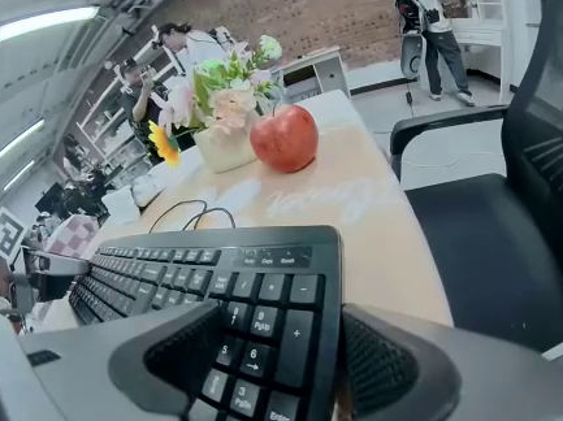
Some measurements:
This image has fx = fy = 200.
open gripper how much for the apple @ (284,138)? Answer in cm. Leave out the unit. Answer: 7.5
